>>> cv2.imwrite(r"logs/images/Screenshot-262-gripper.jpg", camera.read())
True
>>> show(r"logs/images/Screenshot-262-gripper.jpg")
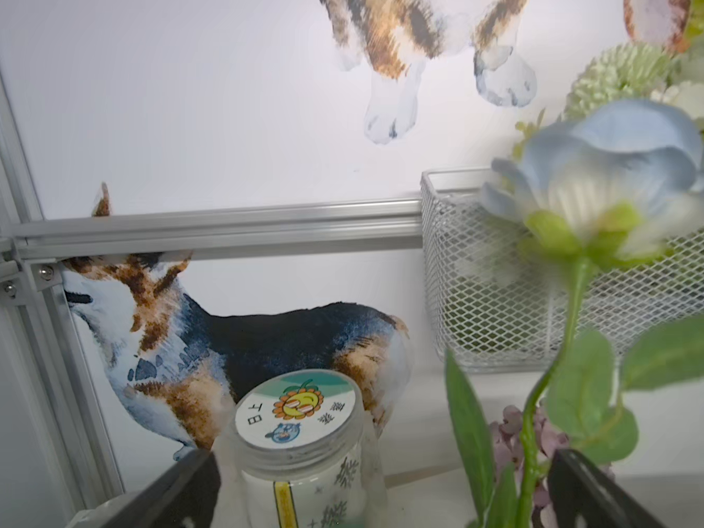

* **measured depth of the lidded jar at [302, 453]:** 19.3 centimetres.
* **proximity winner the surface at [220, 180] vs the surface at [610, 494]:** The surface at [610, 494].
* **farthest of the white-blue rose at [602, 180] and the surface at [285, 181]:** The surface at [285, 181].
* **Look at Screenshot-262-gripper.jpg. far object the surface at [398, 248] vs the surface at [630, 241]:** The surface at [398, 248].
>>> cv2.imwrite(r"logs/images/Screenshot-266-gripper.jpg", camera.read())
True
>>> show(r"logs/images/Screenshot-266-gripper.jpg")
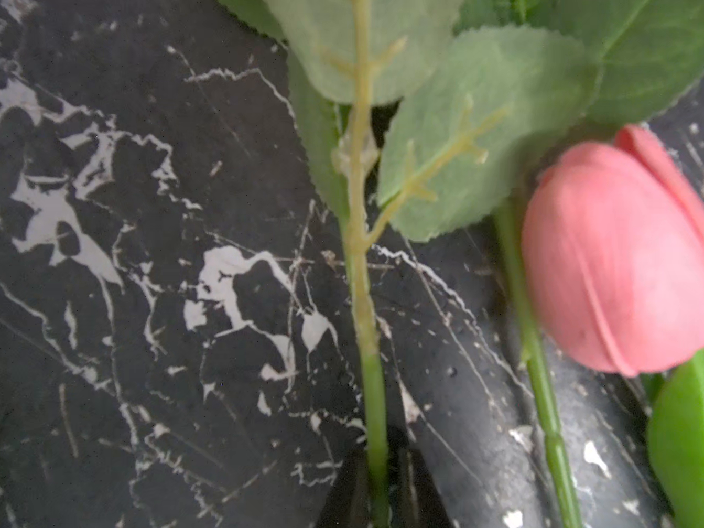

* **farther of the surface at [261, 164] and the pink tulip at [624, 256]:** The surface at [261, 164].
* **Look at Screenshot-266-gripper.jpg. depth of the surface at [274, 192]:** 9.9 centimetres.
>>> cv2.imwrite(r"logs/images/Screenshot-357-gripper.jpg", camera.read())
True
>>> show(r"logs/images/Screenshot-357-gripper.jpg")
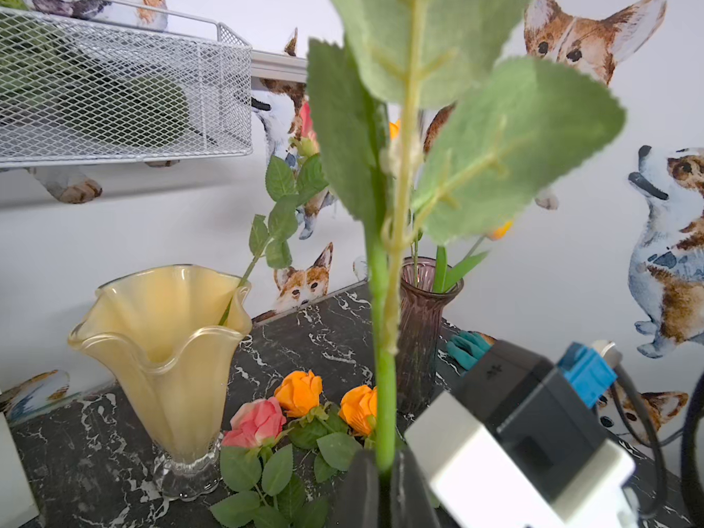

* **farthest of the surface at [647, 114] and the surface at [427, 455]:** The surface at [647, 114].
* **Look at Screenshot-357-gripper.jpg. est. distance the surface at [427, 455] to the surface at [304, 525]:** 32.7 centimetres.
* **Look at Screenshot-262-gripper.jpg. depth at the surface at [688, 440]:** 35.1 centimetres.
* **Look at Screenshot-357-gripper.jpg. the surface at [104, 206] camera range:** 47.5 centimetres.
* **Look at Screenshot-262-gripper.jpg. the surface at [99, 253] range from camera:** 34.1 centimetres.
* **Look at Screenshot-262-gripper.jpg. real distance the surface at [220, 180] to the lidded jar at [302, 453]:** 25.0 centimetres.
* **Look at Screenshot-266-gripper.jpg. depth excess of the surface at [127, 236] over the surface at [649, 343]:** 4.4 centimetres.
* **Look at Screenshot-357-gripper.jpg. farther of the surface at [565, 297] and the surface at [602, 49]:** The surface at [565, 297].
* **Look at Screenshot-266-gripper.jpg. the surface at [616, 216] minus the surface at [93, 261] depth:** -4.8 centimetres.
